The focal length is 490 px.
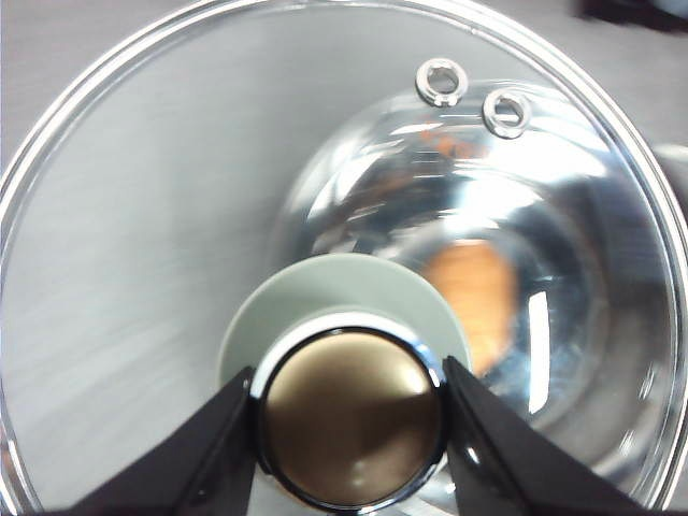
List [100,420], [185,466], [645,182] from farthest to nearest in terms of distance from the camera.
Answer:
[100,420] → [645,182] → [185,466]

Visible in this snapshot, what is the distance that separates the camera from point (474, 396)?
0.343 feet

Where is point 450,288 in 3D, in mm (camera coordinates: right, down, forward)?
(61, 21, 318)

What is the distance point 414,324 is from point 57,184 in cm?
40.4

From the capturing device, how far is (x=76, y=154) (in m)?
0.420

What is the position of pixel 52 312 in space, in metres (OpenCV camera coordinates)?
(-0.248, 0.045, 0.398)

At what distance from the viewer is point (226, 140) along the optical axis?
42.2 centimetres

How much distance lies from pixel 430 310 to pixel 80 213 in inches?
15.03

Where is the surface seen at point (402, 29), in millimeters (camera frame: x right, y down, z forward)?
(40, -204, 439)

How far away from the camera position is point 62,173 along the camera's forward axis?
1.368 ft

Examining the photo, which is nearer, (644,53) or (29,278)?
(29,278)

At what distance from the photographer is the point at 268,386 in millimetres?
105

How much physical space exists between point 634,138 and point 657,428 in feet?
0.335

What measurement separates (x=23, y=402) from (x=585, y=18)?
575 mm

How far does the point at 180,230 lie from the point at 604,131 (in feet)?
1.102

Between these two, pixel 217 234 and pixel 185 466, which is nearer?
pixel 185 466

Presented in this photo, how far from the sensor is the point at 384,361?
106 mm

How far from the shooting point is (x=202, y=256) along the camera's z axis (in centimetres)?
40.6

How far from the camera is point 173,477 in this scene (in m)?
0.077

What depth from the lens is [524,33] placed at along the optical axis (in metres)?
0.158

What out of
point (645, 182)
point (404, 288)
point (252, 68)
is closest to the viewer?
point (404, 288)

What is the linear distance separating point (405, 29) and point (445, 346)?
0.381m
